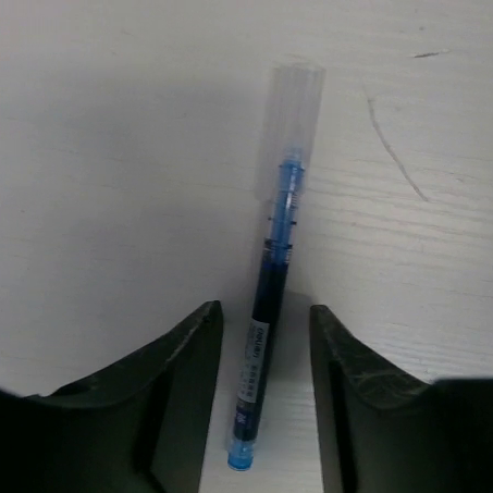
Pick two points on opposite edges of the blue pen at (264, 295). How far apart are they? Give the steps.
Physical size ≈ 14.3 cm
Opposite edges: (237, 469), (300, 67)
Apparent size = sqrt((300 - 237)^2 + (469 - 67)^2) = 407 px
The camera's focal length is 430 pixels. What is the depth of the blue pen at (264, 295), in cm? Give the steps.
Distance = focal length * physical size / apparent size = 430 * 14.3 / 407 = 15.1 cm
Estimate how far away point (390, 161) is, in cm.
14.4
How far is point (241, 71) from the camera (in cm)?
13.8
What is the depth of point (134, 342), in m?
0.15
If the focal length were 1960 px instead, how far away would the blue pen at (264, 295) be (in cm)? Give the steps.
Distance = focal length * physical size / apparent size = 1960 * 14.3 / 407 = 68.9 cm
